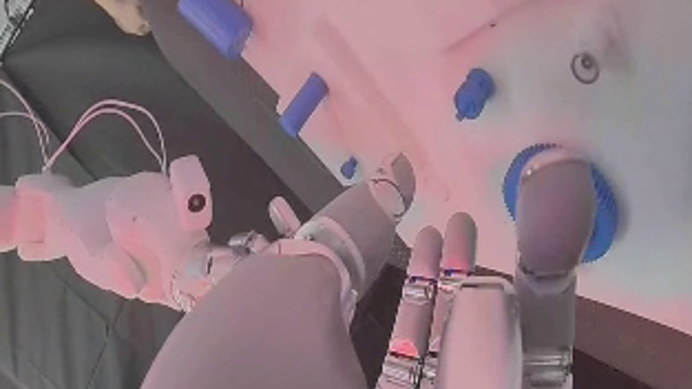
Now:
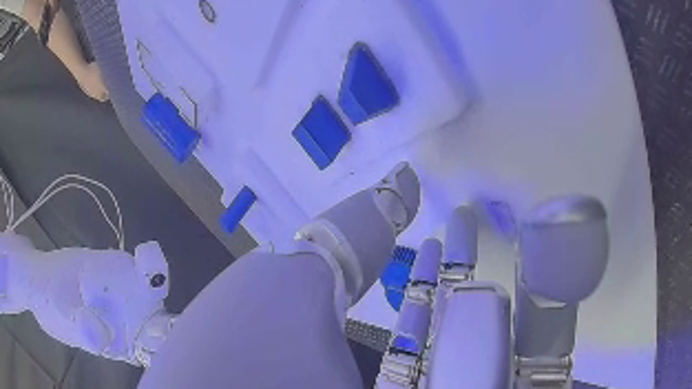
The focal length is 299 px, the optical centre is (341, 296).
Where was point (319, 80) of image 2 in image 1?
out of view
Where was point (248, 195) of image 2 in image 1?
[317, 86]
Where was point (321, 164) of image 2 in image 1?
out of view
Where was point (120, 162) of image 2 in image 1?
[162, 93]
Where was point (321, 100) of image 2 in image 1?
out of view
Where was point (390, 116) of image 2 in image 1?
out of view
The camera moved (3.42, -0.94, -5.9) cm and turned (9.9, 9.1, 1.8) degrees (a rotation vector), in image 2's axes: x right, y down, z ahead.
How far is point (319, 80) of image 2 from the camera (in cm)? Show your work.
Same point in image 1: out of view, so can't triangulate
Depth by eye: about 12.4 cm
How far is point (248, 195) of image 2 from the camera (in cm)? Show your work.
Same point in image 1: (317, 86)
Lens distortion: too large to triangulate
Depth by eye: about 25.7 cm
